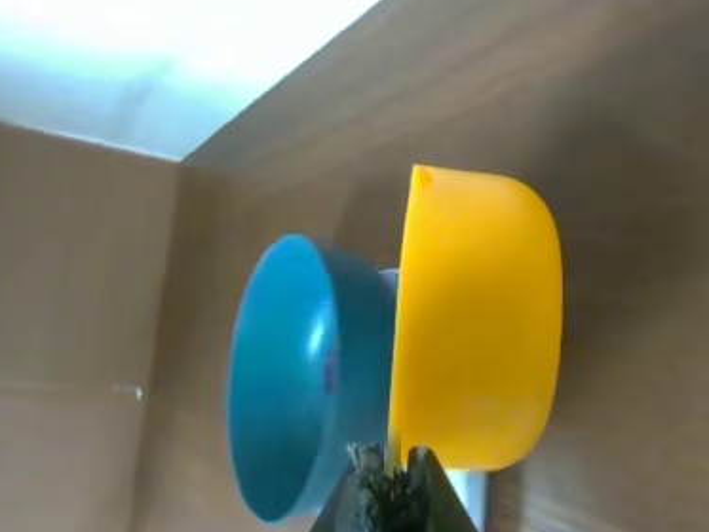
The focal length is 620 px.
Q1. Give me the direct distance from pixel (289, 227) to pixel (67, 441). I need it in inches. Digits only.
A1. 25.0

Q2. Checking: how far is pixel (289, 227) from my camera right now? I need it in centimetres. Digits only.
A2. 66.3

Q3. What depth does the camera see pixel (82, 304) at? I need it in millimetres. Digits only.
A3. 1066

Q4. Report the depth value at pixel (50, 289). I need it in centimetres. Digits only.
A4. 104.5

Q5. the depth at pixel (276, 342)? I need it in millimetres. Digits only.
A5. 450

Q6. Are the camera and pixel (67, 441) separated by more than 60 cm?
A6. yes

